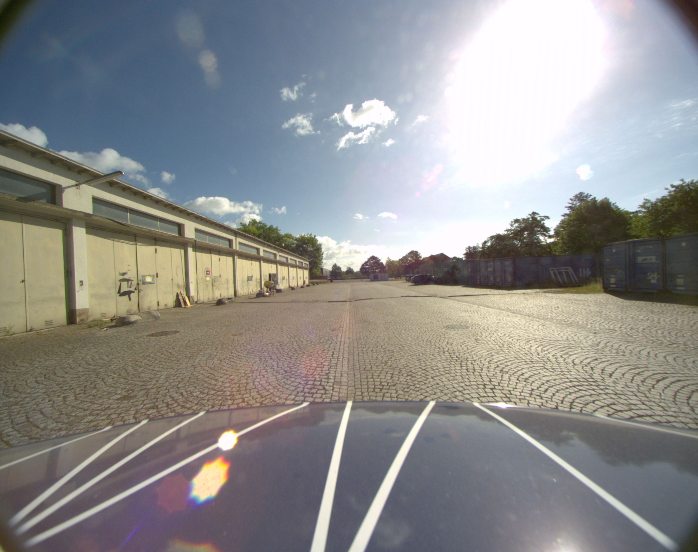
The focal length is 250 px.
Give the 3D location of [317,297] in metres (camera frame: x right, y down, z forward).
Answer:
(-2.77, 1.55, 20.67)

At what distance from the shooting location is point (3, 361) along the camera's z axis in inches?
205

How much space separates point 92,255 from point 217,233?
8826mm

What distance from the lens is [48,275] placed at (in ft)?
26.1

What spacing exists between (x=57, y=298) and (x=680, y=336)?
1737 centimetres

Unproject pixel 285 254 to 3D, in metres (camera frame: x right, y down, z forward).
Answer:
(-9.54, -3.50, 35.98)

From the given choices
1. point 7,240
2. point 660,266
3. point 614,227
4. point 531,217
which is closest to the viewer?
point 7,240

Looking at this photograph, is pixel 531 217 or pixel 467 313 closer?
pixel 467 313

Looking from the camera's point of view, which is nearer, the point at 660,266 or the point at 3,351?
the point at 3,351

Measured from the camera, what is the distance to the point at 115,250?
33.5ft

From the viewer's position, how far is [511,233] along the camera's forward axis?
5290cm

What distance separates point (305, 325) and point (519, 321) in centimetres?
701

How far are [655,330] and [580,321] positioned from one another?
152 cm

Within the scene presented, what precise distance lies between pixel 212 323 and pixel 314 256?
53521mm

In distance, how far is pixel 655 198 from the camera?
87.9 feet

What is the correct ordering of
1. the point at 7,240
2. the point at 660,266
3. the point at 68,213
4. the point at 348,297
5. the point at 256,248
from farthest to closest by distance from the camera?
the point at 256,248, the point at 348,297, the point at 660,266, the point at 68,213, the point at 7,240

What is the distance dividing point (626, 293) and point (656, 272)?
1642mm

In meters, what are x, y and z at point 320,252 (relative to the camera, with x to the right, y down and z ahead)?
(-7.50, -6.42, 60.98)

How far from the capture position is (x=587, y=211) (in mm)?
39337

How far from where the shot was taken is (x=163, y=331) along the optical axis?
7.79m

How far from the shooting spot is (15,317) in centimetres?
712

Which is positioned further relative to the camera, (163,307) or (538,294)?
(538,294)

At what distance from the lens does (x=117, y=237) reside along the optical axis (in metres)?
10.4
